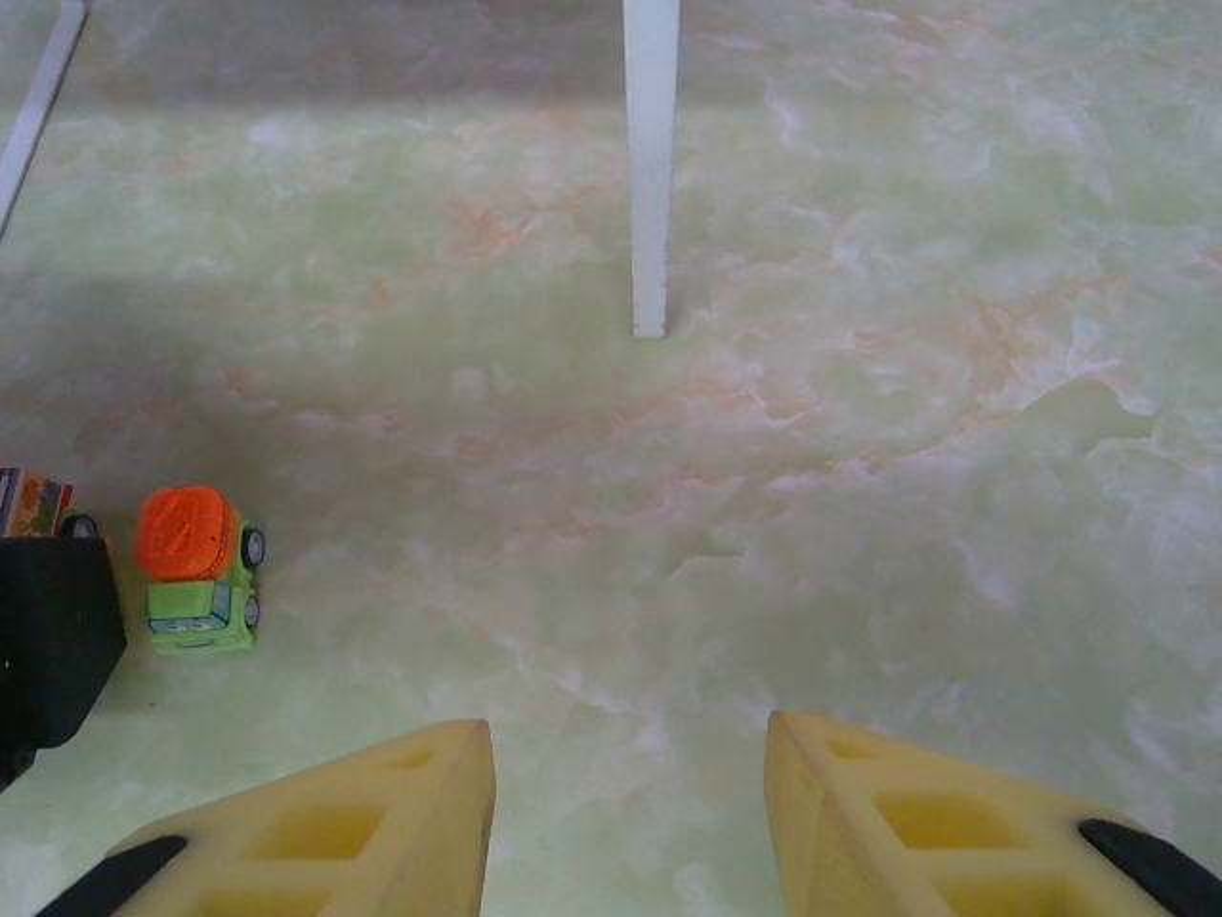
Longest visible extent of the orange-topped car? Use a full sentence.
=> Based on the photo, the length of the orange-topped car is estimated at 5.2 cm.
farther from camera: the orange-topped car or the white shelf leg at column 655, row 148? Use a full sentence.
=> Between the orange-topped car and the white shelf leg at column 655, row 148, the more distant from the lens is the orange-topped car.
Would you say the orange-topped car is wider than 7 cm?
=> No.
